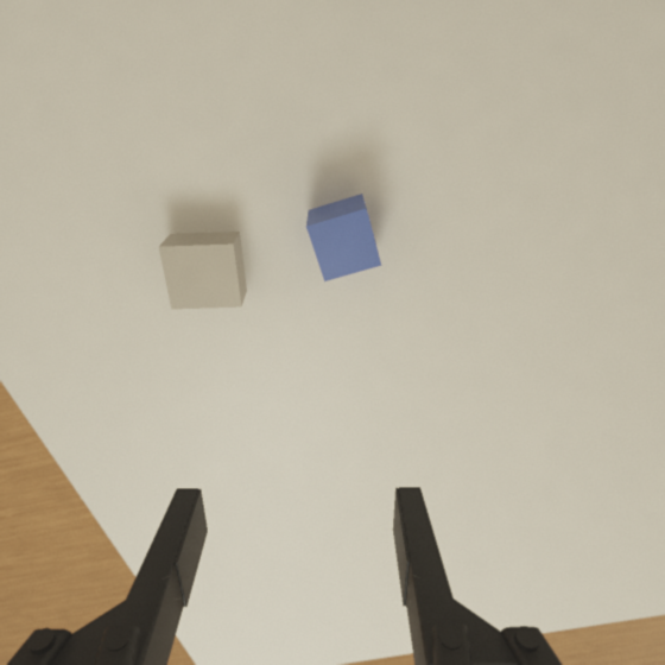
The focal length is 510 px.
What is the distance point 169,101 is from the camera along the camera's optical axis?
339 mm

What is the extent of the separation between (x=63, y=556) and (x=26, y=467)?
1.425 feet

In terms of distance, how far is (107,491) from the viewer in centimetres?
50.9

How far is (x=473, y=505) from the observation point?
522 millimetres

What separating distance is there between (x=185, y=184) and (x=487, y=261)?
233mm

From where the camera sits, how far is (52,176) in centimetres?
36.2

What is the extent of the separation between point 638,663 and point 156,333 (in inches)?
107.86

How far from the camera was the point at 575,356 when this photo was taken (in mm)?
437

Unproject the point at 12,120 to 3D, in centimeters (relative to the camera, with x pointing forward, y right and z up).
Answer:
(34.4, -21.7, 14.4)

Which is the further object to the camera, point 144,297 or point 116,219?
point 144,297

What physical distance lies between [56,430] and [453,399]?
0.37 meters

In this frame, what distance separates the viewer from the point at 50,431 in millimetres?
473

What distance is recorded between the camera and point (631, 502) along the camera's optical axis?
1.712 feet

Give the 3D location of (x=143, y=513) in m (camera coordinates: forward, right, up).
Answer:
(0.525, -0.195, -0.187)

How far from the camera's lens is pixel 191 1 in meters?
0.31

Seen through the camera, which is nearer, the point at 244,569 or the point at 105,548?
the point at 244,569

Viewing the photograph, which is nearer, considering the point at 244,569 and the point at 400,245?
the point at 400,245
